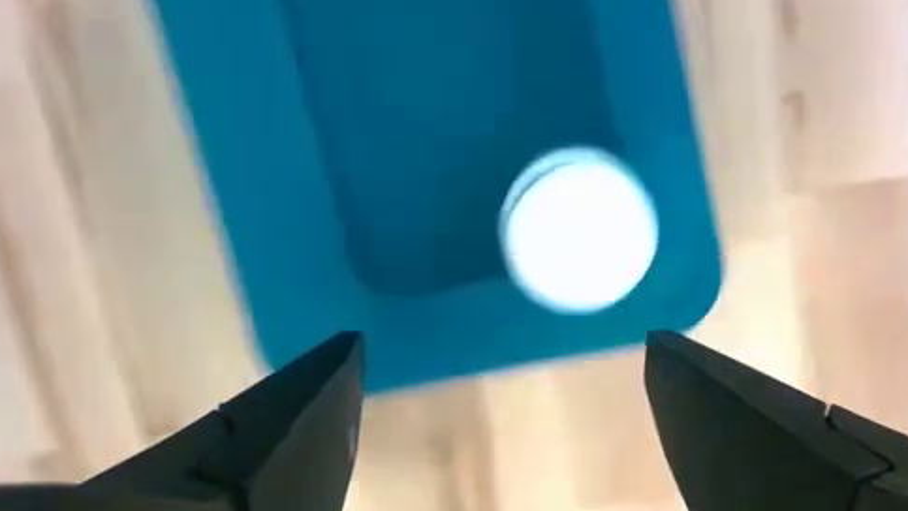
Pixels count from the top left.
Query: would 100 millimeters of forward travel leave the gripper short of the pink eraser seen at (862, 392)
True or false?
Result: not visible
